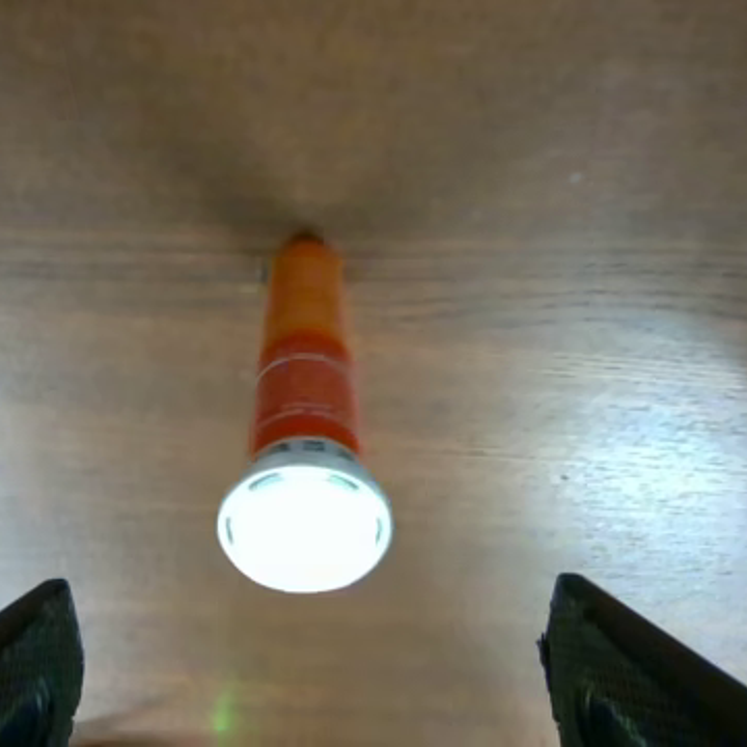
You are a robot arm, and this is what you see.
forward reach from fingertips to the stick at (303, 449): 0.045m
